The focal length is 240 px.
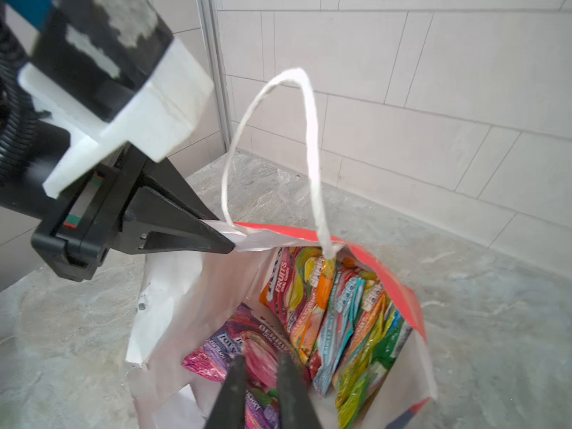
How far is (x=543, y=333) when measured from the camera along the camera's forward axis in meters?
0.39

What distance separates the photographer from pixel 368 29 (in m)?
0.47

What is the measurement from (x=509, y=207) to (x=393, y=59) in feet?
1.05

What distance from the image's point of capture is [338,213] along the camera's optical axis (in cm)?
57.1

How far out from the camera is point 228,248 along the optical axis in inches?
7.60

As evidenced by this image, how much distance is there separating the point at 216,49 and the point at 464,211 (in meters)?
0.70

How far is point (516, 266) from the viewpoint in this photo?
47.4 cm

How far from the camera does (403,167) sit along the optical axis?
1.792 feet

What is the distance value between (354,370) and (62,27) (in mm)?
296

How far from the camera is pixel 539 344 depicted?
37.6cm

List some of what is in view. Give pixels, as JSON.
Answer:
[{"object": "paper bag", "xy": [394, 282]}, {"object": "pink packet", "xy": [223, 353]}]

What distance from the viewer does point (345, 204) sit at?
0.60 m

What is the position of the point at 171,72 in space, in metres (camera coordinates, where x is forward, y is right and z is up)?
(0.083, -0.040, 0.046)

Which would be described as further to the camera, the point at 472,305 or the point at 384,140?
the point at 384,140

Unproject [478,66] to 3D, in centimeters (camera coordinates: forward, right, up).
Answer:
(41.1, 28.5, 20.5)

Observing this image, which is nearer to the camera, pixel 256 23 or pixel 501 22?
pixel 501 22

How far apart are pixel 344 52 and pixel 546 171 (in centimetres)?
37.8

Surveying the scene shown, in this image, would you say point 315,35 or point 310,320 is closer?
point 310,320
